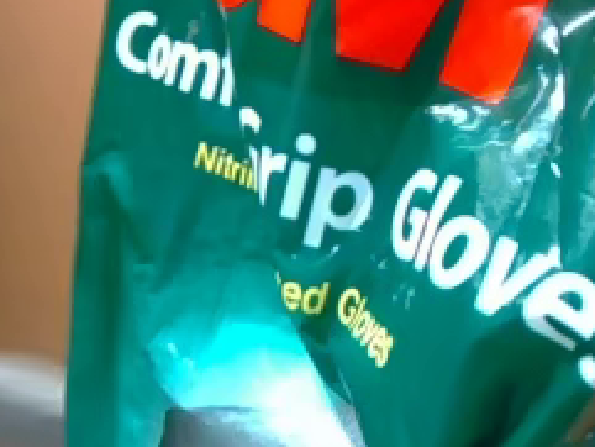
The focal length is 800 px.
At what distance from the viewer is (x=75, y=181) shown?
0.70m

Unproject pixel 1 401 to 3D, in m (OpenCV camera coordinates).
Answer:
(-0.141, 0.087, 0.428)

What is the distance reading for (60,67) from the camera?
25.72 inches

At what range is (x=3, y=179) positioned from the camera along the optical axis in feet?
2.37

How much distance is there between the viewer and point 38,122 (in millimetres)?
685

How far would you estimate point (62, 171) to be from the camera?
702 millimetres

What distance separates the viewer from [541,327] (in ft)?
0.25

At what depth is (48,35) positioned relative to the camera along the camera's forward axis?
0.64 metres

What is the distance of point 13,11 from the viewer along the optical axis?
2.106 feet

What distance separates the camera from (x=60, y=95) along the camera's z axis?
0.67 meters
